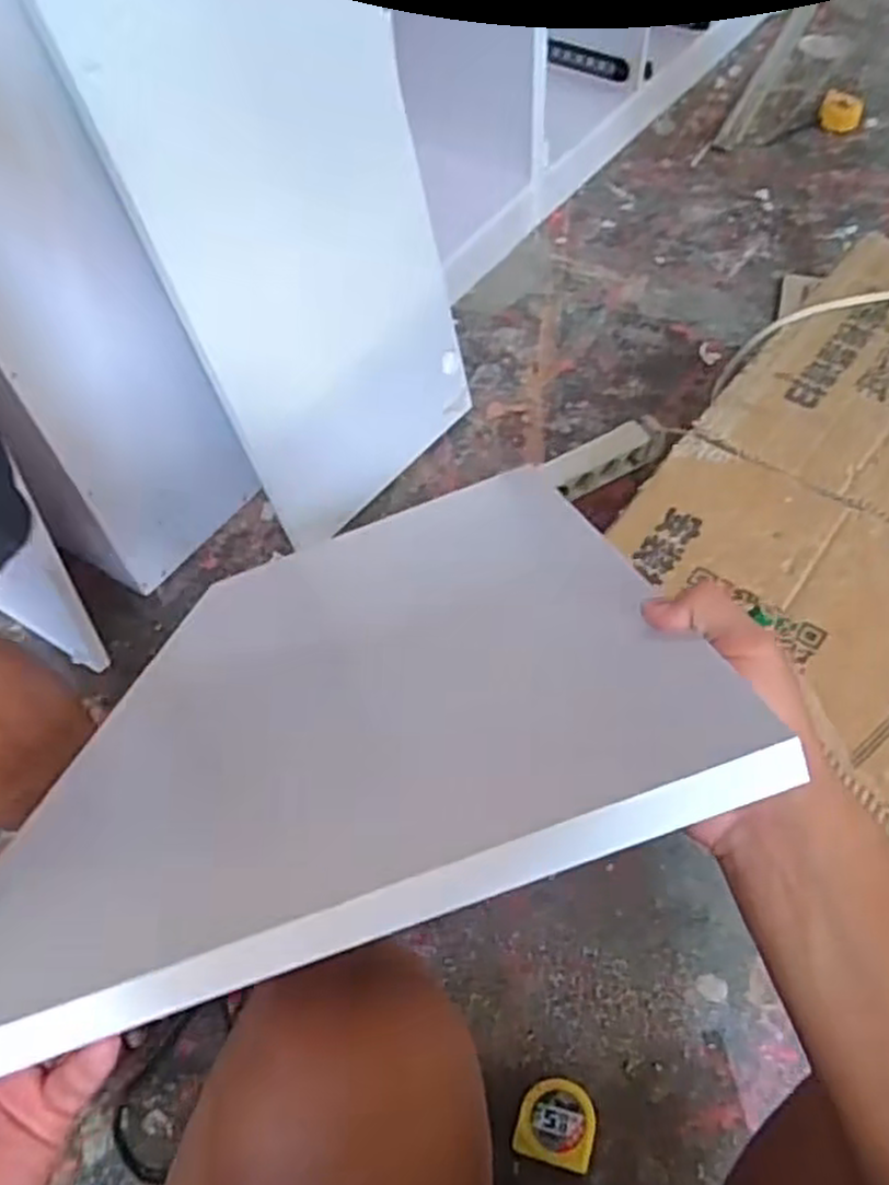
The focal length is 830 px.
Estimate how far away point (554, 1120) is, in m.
0.71
